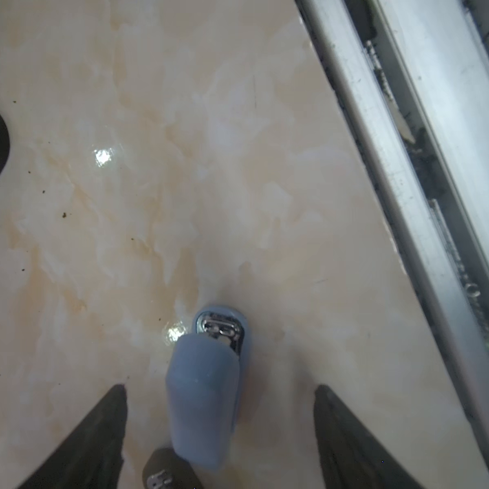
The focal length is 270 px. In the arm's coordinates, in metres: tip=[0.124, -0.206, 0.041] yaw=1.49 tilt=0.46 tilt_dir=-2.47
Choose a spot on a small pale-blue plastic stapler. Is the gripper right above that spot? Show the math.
Small pale-blue plastic stapler: at (203, 389)
Going straight down, the gripper lands at: (216, 402)
Gap right in the picture ≈ -0.003 m
Gap up in the picture ≈ 0.005 m
Picture right, in the arm's axes = (cos(yaw), sin(yaw)) = (cos(1.49), sin(1.49)) = (0.081, 0.997)
Picture up, in the arm's axes = (-sin(yaw), cos(yaw)) = (-0.997, 0.081)
Move = gap right × picture right + gap up × picture up = -0.003 × (0.081, 0.997) + 0.005 × (-0.997, 0.081) = (-0.005, -0.003) m
Goal = tip + move = (0.124, -0.206) + (-0.005, -0.003) = (0.119, -0.209) m
Length of the move = √((-0.005)² + (-0.003)²) = 0.006 m
Lined up (within 0.02 m)? 0.006 < 0.02, so yes
